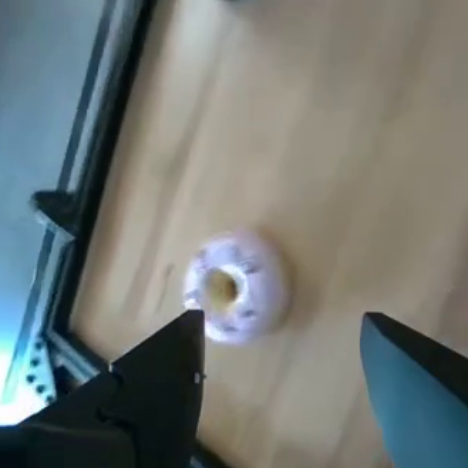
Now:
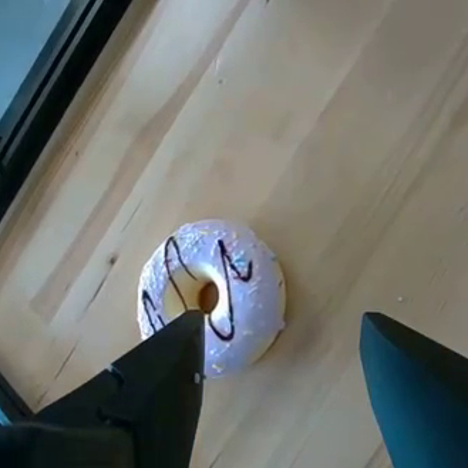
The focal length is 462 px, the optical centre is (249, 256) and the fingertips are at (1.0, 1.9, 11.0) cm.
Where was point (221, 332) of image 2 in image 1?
[243, 311]
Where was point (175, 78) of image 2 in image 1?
[185, 115]
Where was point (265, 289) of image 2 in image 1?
[272, 277]
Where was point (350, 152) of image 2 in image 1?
[317, 157]
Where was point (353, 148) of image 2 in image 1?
[318, 153]
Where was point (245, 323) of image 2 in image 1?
[260, 303]
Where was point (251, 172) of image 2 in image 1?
[250, 187]
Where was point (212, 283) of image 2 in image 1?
[233, 279]
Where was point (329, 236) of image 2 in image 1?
[313, 226]
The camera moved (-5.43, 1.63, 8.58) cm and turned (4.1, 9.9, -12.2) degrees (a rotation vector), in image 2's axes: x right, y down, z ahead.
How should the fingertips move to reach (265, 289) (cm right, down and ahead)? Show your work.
Match in image 1: (272, 277)
Lens distortion: small
Without the rotation = (272, 277) rotated by (-4.1, -9.9, 12.2) degrees = (184, 306)
Parallax in x = 184 − 265 = -81 px
Pixels from centre = 184 − 249 = -65 px
Depth = (focal length × move right − pixels from centre × move ahead) ÷ parallax = (462 × (-5.43) − (-65) × 8.58) ÷ (-81) = (-2508.66 − (-557.7)) ÷ (-81) = -1950.96 ÷ (-81) = 24.1 cm
Right of the camera = (x − centre x) × depth ÷ focal length = (265 − 249) × 24.1 ÷ 462 = 0.8 cm
Down from the camera = (y − centre y) × depth ÷ focal length = (289 − 256) × 24.1 ÷ 462 = 1.7 cm
From the fingertips = (right, down, depth) − fingertips = (0.8, 1.7, 24.1) − (1.0, 1.9, 11.0) = (-0.2, -0.2, 13.1) cm
Between the fingers? no
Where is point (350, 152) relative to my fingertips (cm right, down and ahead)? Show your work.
Match in image 1: (317, 157)
Lens distortion: small
Without the rotation = (317, 157) rotated by (-4.1, -9.9, 12.2) degrees = (252, 200)
Parallax in x = 252 − 350 = -98 px
Pixels from centre = 252 − 249 = 3 px
Depth = (focal length × move right − pixels from centre × move ahead) ÷ parallax = (462 × (-5.43) − 3 × 8.58) ÷ (-98) = (-2508.66 − 25.74) ÷ (-98) = -2534.4 ÷ (-98) = 25.9 cm
Right of the camera = (x − centre x) × depth ÷ focal length = (350 − 249) × 25.9 ÷ 462 = 5.7 cm
Down from the camera = (y − centre y) × depth ÷ focal length = (152 − 256) × 25.9 ÷ 462 = -5.8 cm
From the fingertips = (right, down, depth) − fingertips = (5.7, -5.8, 25.9) − (1.0, 1.9, 11.0) = (4.7, -7.7, 14.9) cm
Between the fingers? no
